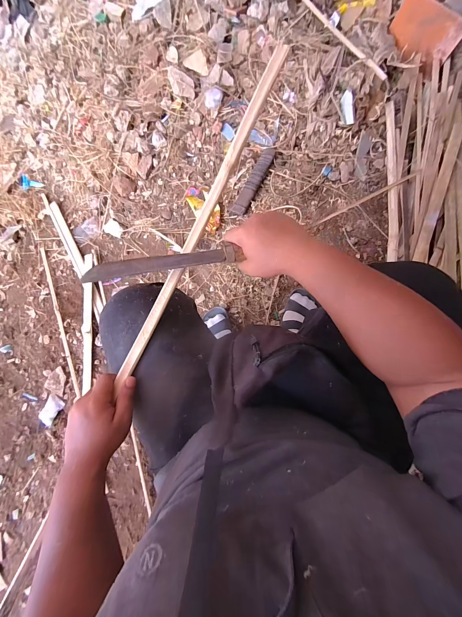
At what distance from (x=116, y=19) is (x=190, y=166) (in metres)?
0.626

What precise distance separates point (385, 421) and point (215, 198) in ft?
1.296

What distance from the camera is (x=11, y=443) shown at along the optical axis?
2.828 ft

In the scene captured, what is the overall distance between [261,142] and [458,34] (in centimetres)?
54.7

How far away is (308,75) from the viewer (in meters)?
0.756

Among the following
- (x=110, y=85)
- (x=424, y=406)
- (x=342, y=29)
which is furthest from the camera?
(x=110, y=85)

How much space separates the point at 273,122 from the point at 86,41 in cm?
79.9

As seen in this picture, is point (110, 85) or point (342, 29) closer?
point (342, 29)

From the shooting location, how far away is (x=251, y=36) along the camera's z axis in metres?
0.804

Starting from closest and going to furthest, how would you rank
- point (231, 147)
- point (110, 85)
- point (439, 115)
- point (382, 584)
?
1. point (382, 584)
2. point (231, 147)
3. point (439, 115)
4. point (110, 85)

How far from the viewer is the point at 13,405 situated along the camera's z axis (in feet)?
2.884

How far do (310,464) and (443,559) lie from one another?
0.403 feet

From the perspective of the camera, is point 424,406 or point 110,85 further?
point 110,85

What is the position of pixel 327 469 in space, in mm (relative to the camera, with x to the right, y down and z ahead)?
(105, 175, 265)

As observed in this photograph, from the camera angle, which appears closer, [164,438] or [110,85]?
[164,438]

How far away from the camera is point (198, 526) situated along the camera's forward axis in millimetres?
200

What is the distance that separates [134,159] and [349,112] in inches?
28.27

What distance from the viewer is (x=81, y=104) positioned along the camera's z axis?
0.919 meters

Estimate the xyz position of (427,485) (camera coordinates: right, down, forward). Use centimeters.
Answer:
(17.9, 16.2, 22.3)

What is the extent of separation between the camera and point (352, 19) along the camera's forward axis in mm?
764

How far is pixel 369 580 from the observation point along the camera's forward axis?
163 millimetres

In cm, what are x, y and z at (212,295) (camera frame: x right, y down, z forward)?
(-6.1, -4.2, 80.9)

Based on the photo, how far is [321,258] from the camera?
1.006 feet
